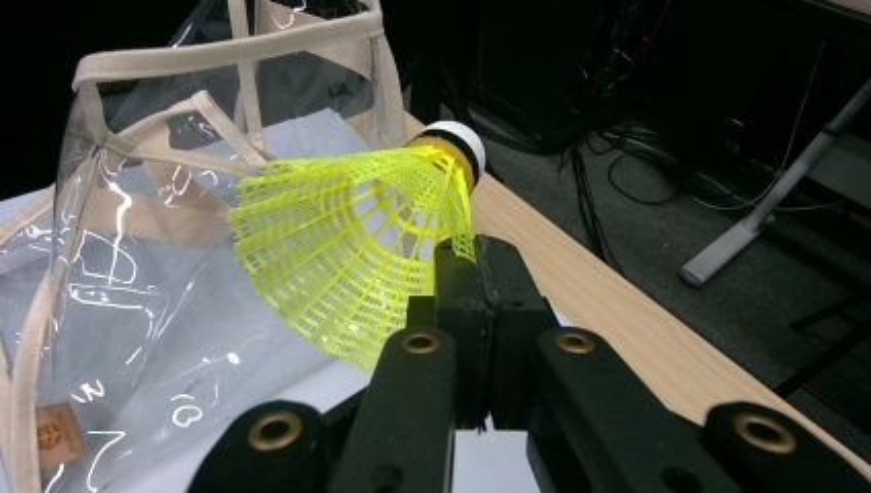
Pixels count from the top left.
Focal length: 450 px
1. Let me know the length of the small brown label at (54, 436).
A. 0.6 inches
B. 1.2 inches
B. 1.2 inches
